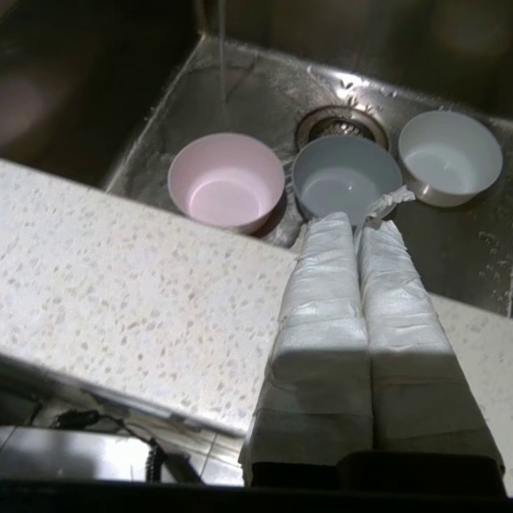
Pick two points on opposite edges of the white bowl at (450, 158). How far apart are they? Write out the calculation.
Physical size ~ 11.7 cm
Opposite edges: (420, 113), (475, 196)
Size in pixels = sqrt((475 - 420)**2 + (196 - 113)**2) = 100 px
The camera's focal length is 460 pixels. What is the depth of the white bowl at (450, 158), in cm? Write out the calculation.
Distance from the camera = focal length * physical size / size in pixels = 460 * 11.7 / 100 = 53.8 cm
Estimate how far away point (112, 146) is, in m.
0.52
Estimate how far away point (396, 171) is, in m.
0.51
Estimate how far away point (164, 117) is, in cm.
57.7
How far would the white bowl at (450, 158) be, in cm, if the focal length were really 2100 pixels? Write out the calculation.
Distance from the camera = focal length * physical size / size in pixels = 2100 * 11.7 / 100 = 245.7 cm
